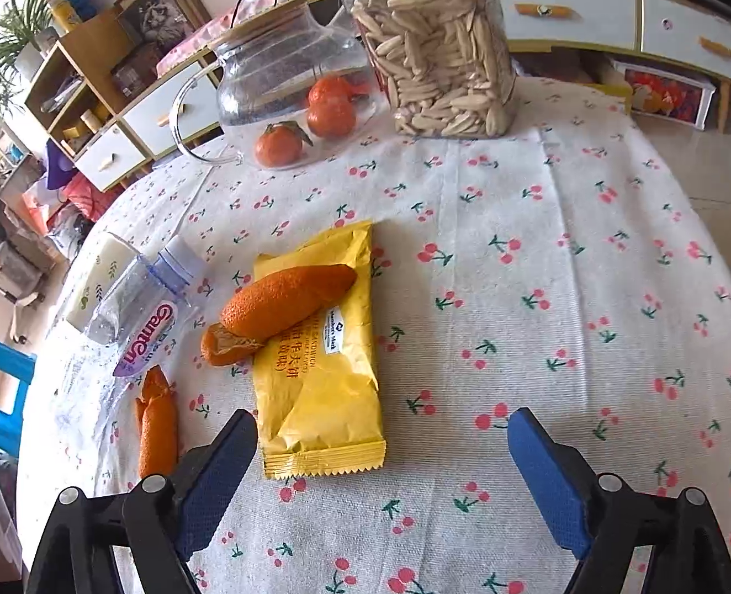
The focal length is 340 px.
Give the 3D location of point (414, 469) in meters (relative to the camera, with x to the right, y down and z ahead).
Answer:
(0.019, 0.067, 0.120)

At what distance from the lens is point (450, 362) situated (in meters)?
0.138

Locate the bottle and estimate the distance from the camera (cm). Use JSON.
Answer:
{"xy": [142, 316], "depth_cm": 18.0}

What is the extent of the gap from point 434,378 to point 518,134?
175 mm

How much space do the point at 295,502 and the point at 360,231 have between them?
0.137 metres

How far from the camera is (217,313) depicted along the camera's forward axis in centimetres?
20.4

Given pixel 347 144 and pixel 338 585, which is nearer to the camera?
pixel 338 585

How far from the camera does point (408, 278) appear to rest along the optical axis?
6.59 inches

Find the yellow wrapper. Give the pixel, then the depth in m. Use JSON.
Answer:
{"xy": [318, 360], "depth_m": 0.156}

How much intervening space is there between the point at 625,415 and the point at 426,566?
0.098 metres

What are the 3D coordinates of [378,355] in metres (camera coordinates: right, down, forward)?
(0.006, 0.026, 0.152)

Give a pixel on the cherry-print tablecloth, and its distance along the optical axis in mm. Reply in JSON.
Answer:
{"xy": [550, 294], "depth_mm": 137}

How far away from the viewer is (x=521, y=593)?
7.9 cm

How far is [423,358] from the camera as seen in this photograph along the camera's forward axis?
144 millimetres

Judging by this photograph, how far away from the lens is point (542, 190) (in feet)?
0.549

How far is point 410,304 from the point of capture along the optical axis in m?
0.160

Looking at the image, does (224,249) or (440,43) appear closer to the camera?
(440,43)

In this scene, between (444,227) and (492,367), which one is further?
(444,227)

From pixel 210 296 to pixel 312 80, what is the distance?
0.171m

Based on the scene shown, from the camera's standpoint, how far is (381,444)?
0.386 feet
